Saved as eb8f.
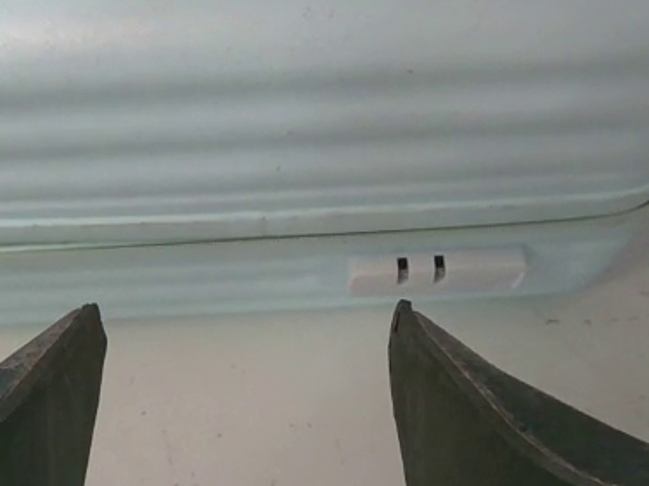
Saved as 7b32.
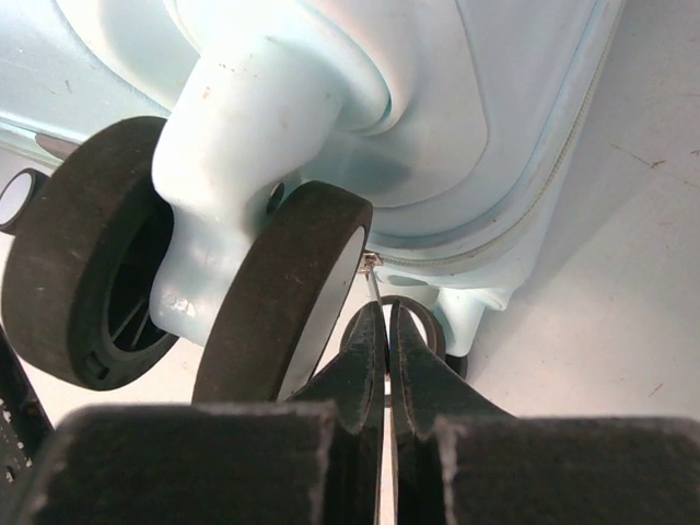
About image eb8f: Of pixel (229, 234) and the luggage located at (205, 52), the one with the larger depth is pixel (229, 234).
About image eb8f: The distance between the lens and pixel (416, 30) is 24.4 cm.
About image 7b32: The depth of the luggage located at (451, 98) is 9.2 cm.
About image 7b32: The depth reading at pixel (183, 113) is 7.7 cm.
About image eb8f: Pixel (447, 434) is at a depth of 10.8 cm.
